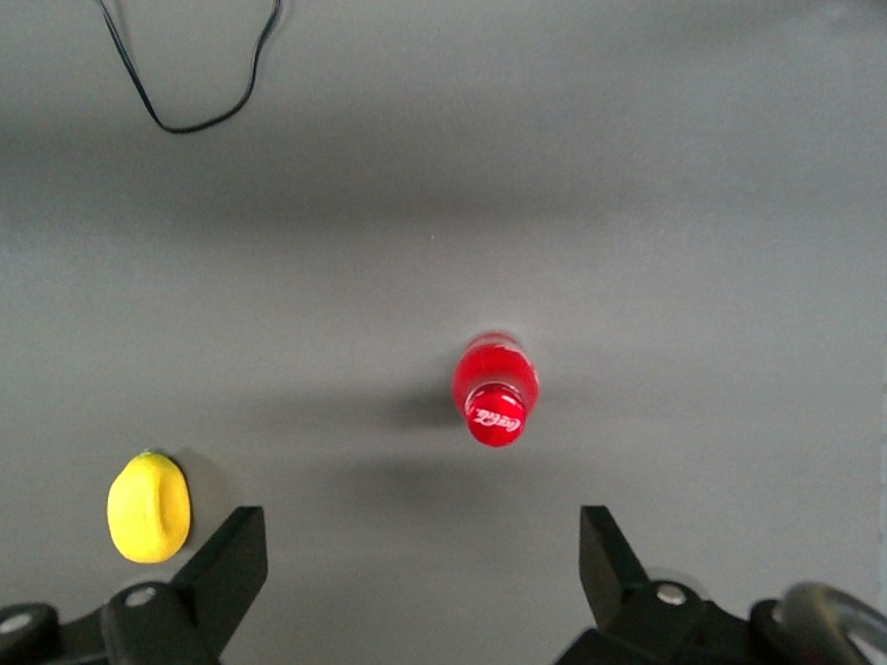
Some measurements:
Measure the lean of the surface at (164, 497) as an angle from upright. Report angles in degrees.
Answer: 9 deg
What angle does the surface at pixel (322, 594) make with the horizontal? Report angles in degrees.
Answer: 0 deg
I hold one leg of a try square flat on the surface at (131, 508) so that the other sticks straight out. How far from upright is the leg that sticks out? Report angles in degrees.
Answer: 11 deg
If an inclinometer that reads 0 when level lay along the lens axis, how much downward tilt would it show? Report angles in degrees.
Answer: 84 deg
